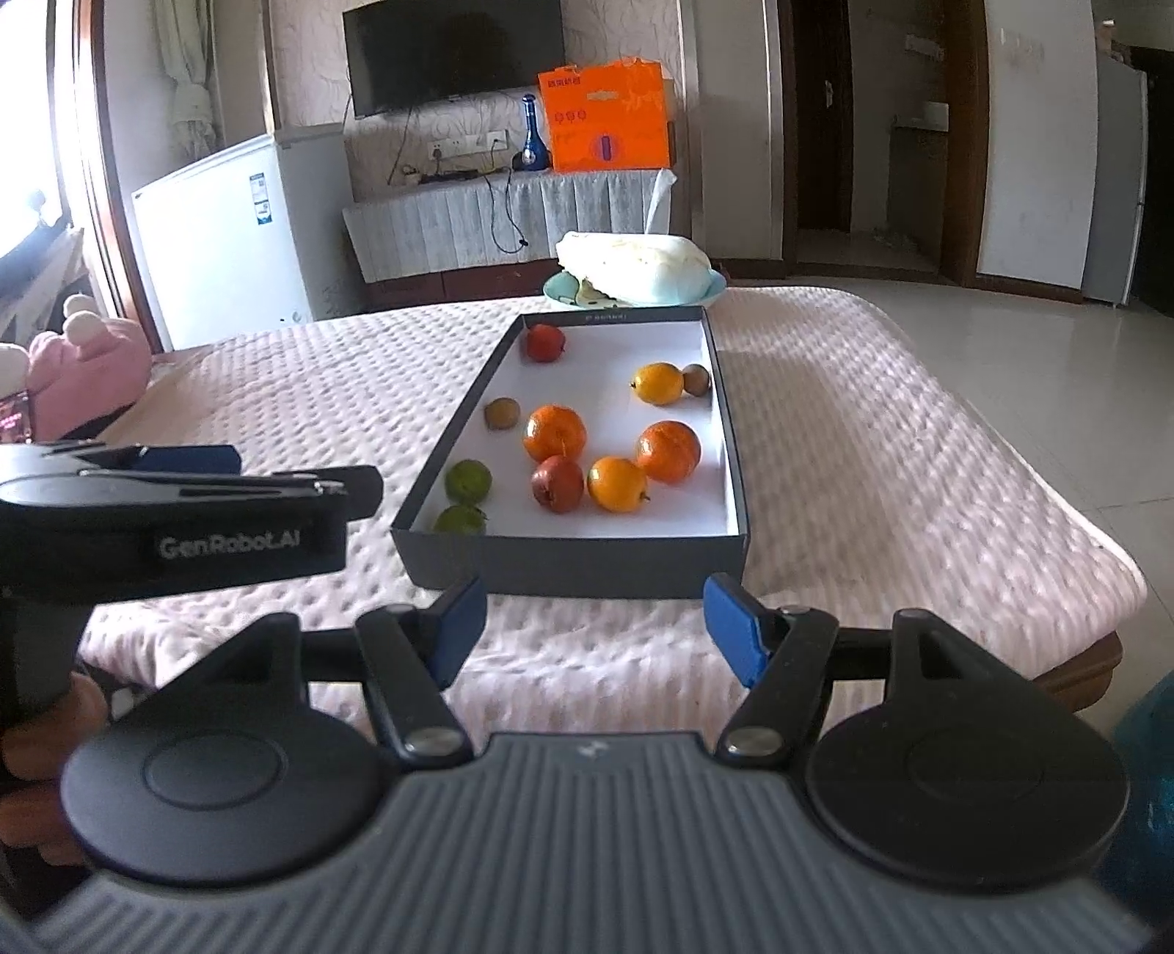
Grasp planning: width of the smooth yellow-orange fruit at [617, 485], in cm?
approximately 3.3 cm
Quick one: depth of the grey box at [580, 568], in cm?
approximately 25.0 cm
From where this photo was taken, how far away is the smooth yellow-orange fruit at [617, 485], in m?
approximately 0.301 m
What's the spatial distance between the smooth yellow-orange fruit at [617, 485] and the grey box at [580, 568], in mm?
approximately 65 mm
